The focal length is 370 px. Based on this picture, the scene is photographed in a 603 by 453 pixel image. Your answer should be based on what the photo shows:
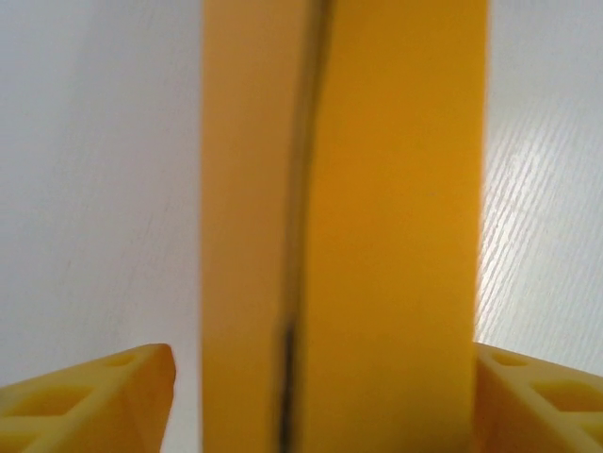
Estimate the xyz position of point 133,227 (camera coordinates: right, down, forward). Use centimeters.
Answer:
(-7.2, 0.1, 16.0)

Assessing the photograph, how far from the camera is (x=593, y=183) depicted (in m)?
0.16

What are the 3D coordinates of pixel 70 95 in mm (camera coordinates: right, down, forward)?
(-98, -56, 158)

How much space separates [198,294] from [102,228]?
0.05 m

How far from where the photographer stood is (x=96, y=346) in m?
0.16

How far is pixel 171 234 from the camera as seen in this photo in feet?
0.53

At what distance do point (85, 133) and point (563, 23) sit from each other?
213 mm

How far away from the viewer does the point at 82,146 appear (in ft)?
0.52

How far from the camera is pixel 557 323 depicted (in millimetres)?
165

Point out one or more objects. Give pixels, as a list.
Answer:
- paper box (377, 217)

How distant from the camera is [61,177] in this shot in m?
0.16

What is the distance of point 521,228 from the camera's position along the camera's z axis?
0.534 feet

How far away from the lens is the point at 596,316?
165 millimetres

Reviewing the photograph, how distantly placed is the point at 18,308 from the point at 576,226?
25.0 centimetres

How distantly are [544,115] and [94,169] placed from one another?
0.649 ft
